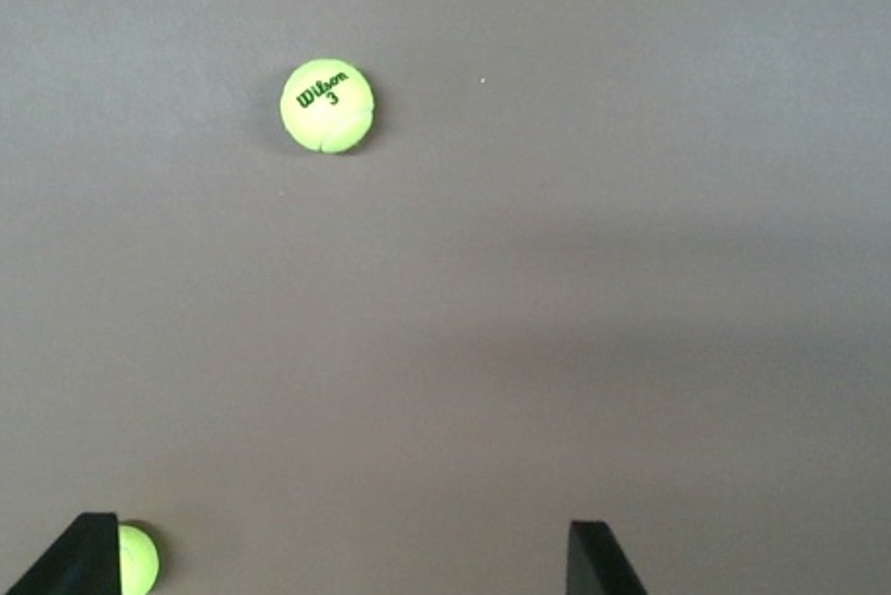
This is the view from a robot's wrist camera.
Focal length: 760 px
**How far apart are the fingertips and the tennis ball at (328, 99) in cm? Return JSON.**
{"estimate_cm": 42.2}

